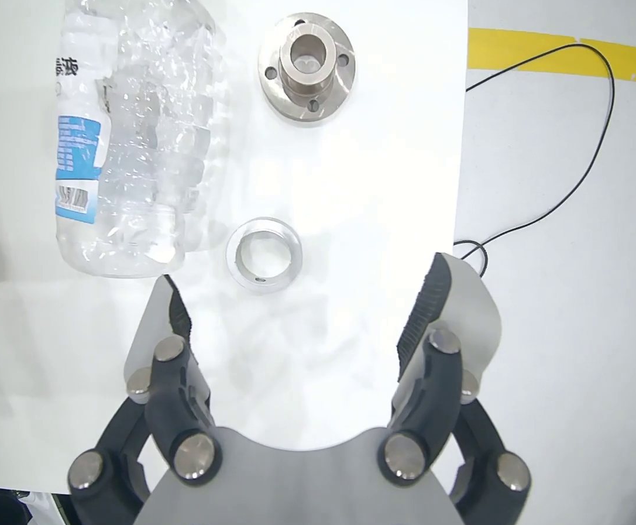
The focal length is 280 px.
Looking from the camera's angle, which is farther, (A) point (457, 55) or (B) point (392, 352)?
(B) point (392, 352)

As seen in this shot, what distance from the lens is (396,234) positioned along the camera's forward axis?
19.7 centimetres

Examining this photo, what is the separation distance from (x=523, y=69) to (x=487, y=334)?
3.332 ft

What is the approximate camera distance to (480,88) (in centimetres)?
74.5

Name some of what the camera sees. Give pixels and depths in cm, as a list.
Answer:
- table [357,187]: 18.7 cm
- bottle [121,118]: 12.5 cm

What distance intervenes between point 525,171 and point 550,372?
27.29 inches

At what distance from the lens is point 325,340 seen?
21.7 cm

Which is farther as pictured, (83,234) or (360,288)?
(360,288)

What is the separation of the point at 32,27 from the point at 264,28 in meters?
0.144

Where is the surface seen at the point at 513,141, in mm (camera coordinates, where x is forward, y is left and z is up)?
(785, -558, 339)

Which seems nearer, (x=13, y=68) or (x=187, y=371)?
(x=187, y=371)

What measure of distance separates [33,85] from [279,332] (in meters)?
0.231

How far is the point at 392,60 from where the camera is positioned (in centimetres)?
16.6

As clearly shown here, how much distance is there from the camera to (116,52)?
117 millimetres

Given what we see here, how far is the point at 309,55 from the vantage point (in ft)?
0.520

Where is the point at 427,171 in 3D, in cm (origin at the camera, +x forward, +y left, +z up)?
(18.6, -7.2, 5.9)

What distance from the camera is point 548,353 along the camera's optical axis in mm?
950

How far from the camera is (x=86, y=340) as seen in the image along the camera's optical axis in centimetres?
20.9
